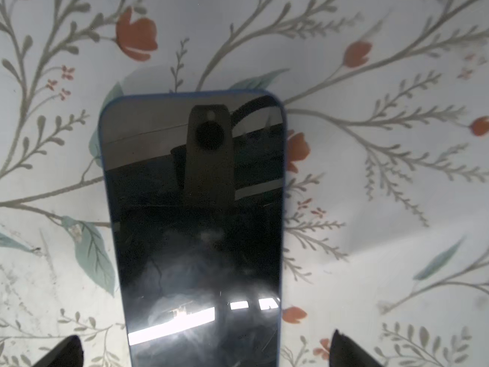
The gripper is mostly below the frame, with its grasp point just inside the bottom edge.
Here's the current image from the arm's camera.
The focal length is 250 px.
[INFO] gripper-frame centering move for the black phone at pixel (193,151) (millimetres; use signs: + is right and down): (-8, -62)
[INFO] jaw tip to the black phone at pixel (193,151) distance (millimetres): 73
